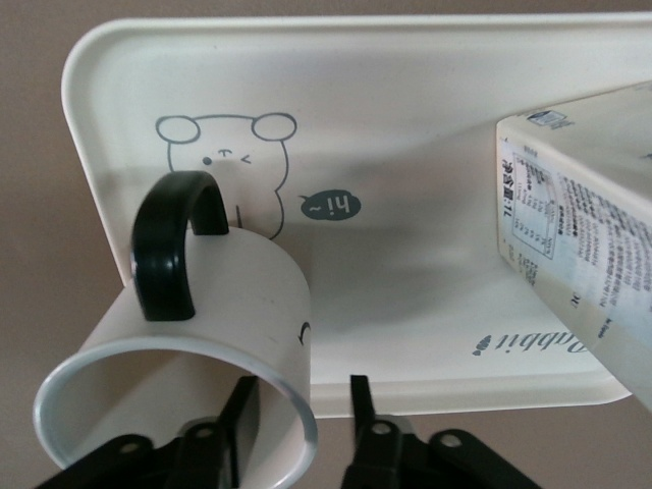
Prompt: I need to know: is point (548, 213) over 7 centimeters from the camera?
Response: yep

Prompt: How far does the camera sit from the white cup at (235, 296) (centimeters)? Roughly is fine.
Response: 14 centimeters

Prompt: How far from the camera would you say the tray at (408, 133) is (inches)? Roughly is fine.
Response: 7 inches

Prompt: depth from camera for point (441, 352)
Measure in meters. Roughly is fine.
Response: 0.24 meters

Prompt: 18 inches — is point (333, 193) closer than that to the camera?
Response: yep

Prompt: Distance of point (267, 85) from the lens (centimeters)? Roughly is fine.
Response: 16 centimeters

